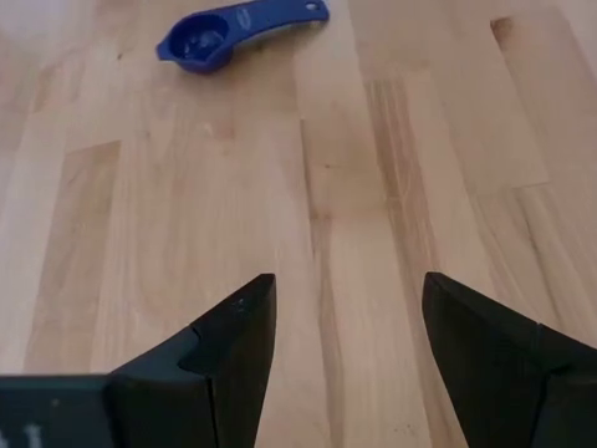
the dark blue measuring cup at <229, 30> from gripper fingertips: 10 inches
